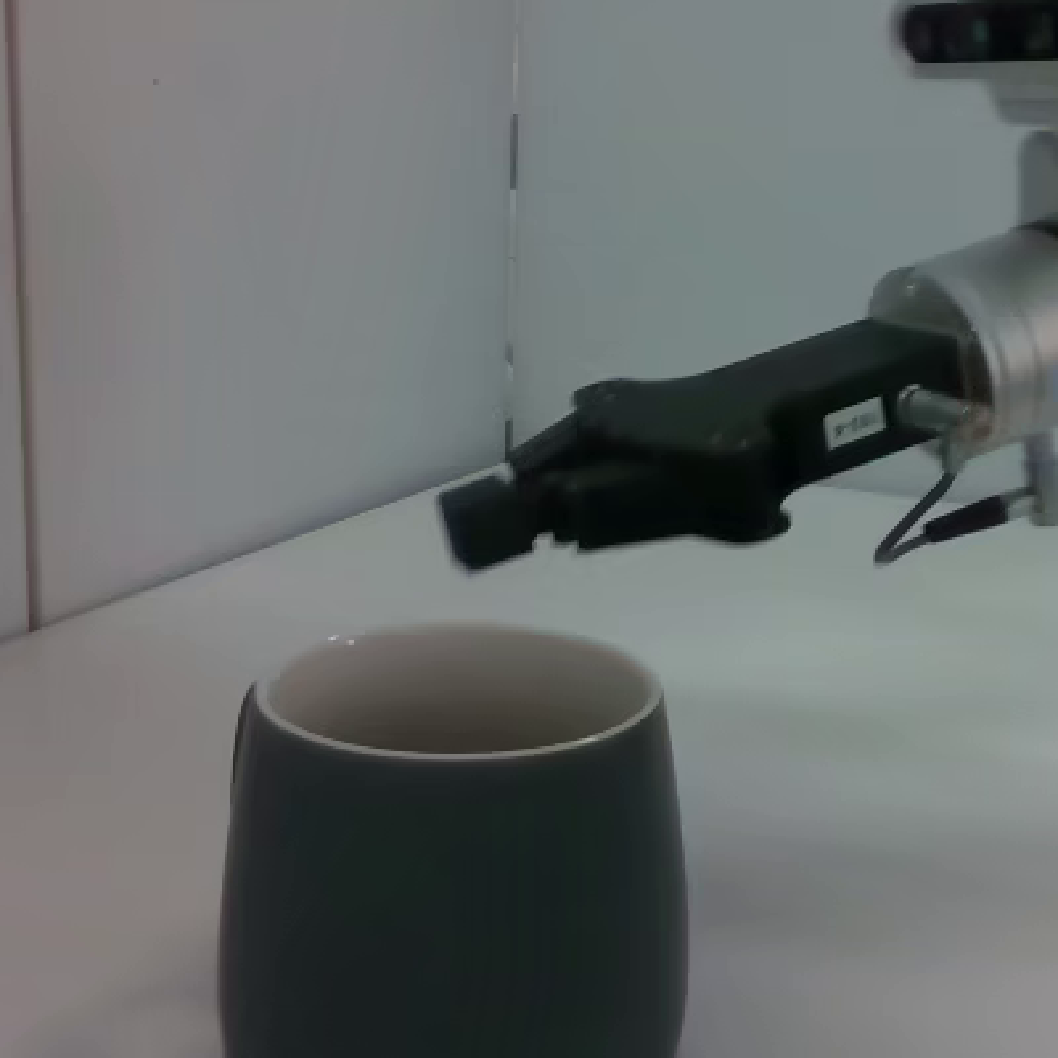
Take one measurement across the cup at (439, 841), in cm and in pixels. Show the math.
Physical size ≈ 8.6 cm
Opposite edges: (231, 841), (681, 841)
Size in pixels = 681 − 231 = 450 px
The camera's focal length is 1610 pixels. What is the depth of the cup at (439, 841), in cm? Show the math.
Depth = focal length × physical size ÷ size in pixels = 1610 × 8.6 ÷ 450 = 30.8 cm
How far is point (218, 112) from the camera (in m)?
0.692
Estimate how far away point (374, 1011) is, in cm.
28.5
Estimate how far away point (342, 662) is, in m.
0.341
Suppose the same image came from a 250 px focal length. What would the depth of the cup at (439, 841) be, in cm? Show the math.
Depth = focal length × physical size ÷ size in pixels = 250 × 8.6 ÷ 450 = 4.8 cm
